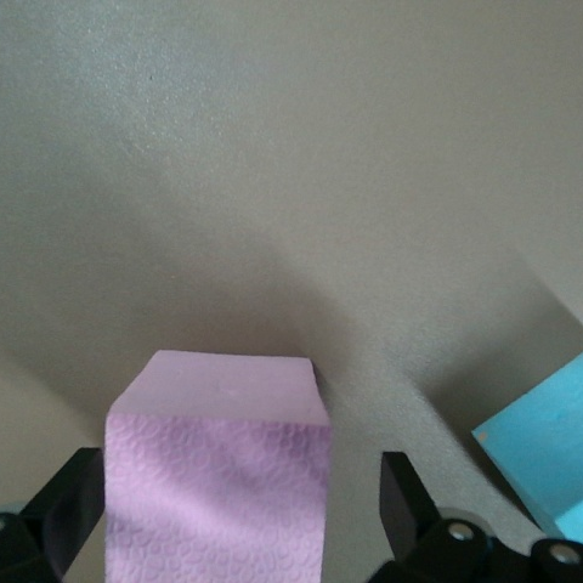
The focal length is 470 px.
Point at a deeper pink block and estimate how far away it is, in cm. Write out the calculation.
Pixel: (218, 437)
Edges: (106, 467), (328, 467)
Apparent span = 328 - 106 = 222 px
True span ≈ 5.7 cm
Distance from the camera = focal length × true span / apparent span = 470 × 5.7 / 222 = 12.1 cm
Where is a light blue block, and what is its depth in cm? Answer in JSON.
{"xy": [572, 443], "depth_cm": 15.1}
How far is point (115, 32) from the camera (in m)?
0.17
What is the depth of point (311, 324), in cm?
18.3
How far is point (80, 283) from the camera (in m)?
0.18
